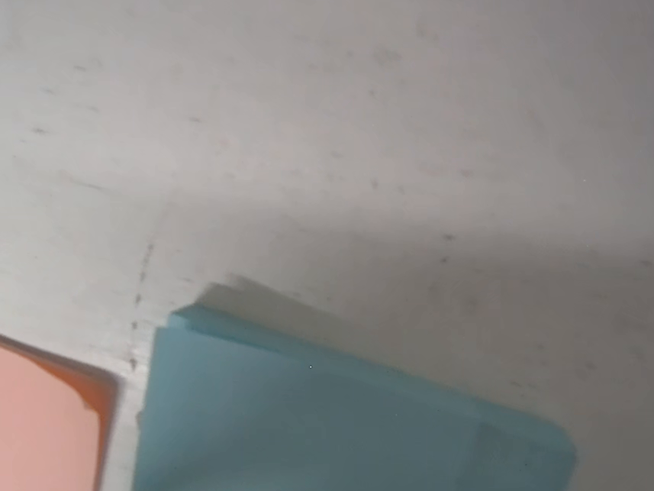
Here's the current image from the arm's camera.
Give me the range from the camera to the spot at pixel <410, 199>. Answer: It's roughly 99 mm from the lens.
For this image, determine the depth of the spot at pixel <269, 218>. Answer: Somewhere near 102 mm.
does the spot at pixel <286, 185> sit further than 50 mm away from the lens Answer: yep
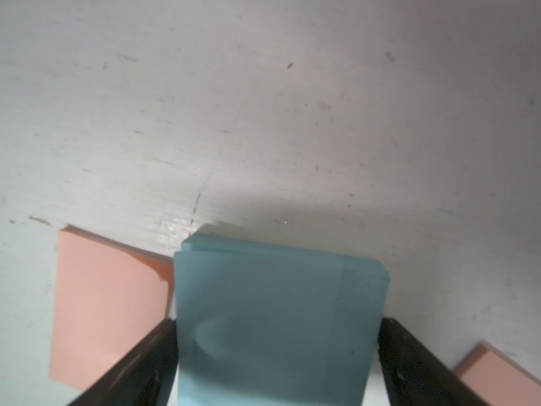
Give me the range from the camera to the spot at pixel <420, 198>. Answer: It's roughly 77 mm from the lens.
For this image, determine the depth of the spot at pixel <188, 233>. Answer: Somewhere near 85 mm.
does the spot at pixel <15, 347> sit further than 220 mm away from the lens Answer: nope
